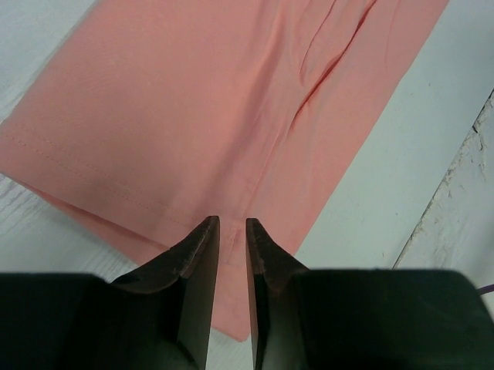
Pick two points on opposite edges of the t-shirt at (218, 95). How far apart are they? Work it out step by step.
Actual span: about 23.0 cm
Endpoints: (87, 17), (344, 171)
Apparent span = sqrt((344 - 87)^2 + (171 - 17)^2) = 300 px
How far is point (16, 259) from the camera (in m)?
0.165
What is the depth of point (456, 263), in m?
0.417
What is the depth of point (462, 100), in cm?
37.9
